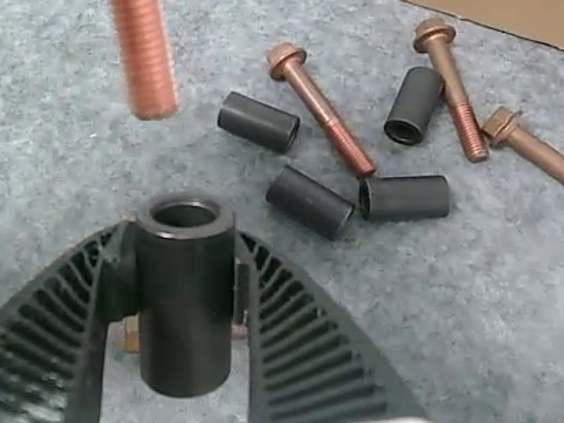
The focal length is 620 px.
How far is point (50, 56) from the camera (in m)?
0.32
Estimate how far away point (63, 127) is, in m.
0.29
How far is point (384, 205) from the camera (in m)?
0.26
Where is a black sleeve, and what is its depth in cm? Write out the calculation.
Location: (183, 309)
Edge pixels: (185, 194), (185, 397)
Apparent size = 397 - 194 = 203 px
Real size ≈ 4.3 cm
Depth = focal length × real size / apparent size = 620 × 4.3 / 203 = 13.1 cm
